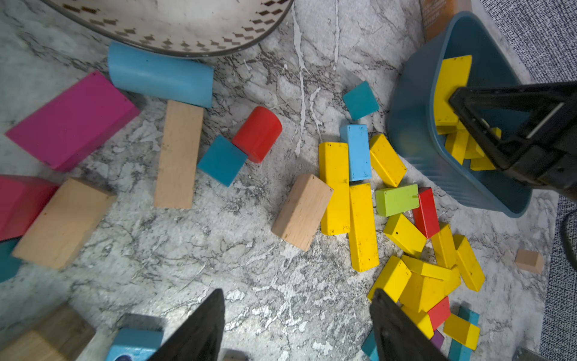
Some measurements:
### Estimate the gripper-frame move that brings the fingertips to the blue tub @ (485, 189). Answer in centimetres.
Right by 21.8 cm; down by 2.1 cm; forward by 14.0 cm

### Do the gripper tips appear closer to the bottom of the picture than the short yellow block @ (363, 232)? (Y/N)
Y

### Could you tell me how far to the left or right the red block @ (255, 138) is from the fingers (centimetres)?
Left by 3.1 cm

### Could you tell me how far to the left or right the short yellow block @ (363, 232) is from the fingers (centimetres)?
Right by 7.5 cm

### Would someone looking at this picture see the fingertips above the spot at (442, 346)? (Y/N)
Y

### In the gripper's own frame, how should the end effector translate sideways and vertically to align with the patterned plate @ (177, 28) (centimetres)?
Left by 8.9 cm; up by 11.8 cm

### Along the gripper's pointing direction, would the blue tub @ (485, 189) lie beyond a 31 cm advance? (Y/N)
N

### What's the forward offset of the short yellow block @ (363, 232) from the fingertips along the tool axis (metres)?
0.112 m

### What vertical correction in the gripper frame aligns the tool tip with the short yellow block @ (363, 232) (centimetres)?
Down by 5.6 cm

